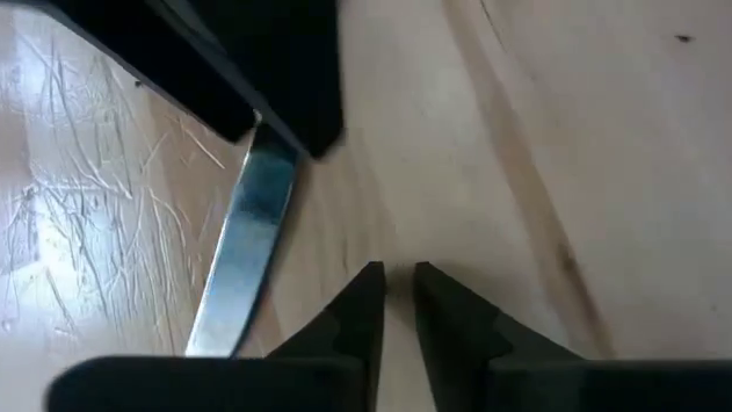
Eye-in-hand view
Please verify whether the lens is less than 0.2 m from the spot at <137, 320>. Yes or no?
Yes
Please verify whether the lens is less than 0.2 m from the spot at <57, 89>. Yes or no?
Yes
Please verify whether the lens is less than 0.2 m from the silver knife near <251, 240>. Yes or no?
Yes
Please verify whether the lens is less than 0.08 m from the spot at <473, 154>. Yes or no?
No
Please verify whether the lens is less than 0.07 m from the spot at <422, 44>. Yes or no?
No
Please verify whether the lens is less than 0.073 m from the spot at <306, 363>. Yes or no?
Yes
